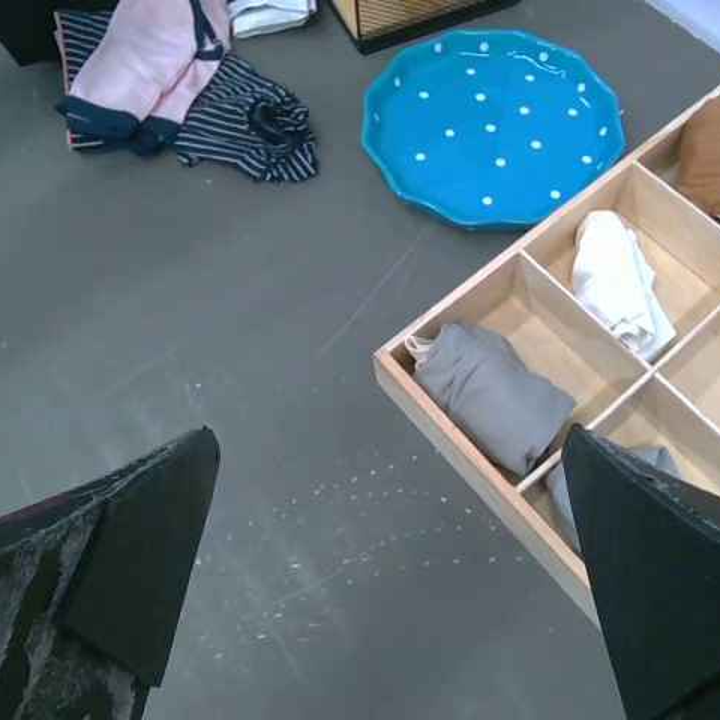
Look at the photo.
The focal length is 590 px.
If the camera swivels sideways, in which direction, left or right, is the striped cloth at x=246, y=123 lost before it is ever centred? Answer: right
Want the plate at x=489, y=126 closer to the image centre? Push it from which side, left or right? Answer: right
